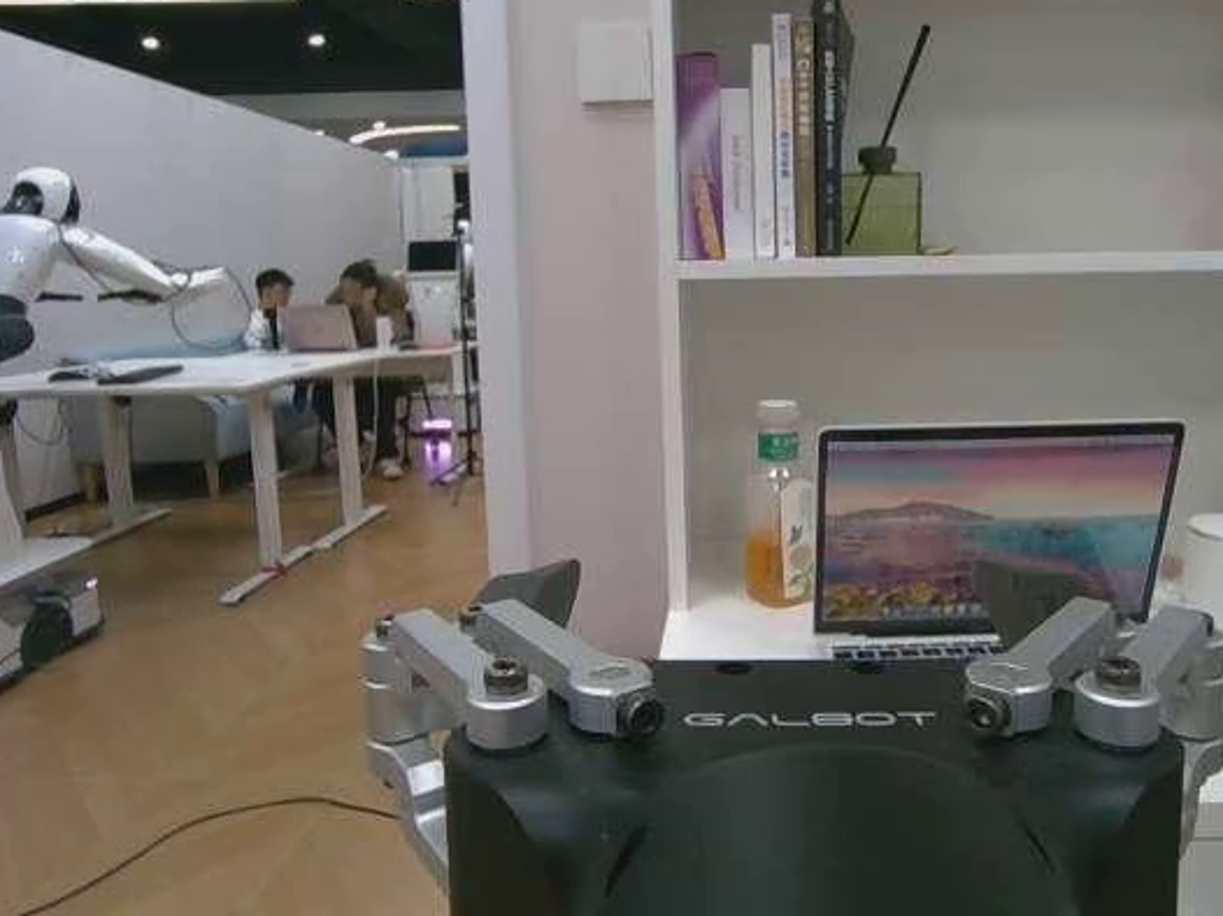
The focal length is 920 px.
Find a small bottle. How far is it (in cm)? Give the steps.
Position in the image: (780, 496)
Opposite edges: (780, 401), (780, 605)
Size in the image = 605 - 401 = 204 px
Real size ≈ 20.3 cm
Distance = focal length × real size / size in the image = 920 × 20.3 / 204 = 91.5 cm
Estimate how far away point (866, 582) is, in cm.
78.6
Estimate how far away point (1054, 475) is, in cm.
75.0
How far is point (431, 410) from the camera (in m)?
5.313
